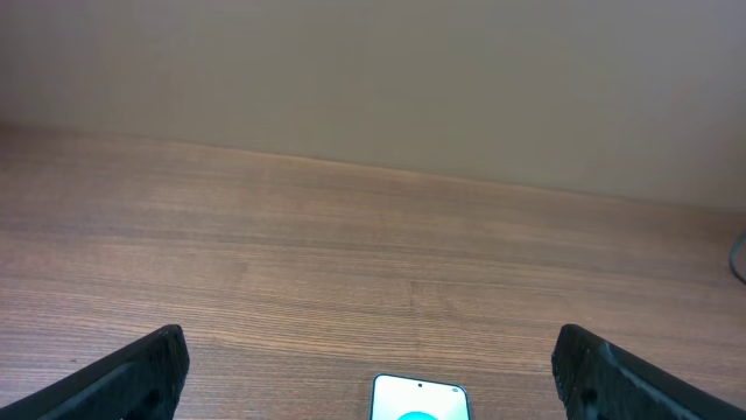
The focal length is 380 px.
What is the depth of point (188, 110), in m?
0.579
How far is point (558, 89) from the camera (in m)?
0.575
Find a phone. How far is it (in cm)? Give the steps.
Pixel: (408, 398)
Edge pixels: (372, 397), (466, 397)
Apparent span = 466 - 372 = 94 px
Actual span ≈ 6.8 cm
Distance from the camera = focal length × actual span / apparent span = 380 × 6.8 / 94 = 27.5 cm
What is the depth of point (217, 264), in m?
0.365
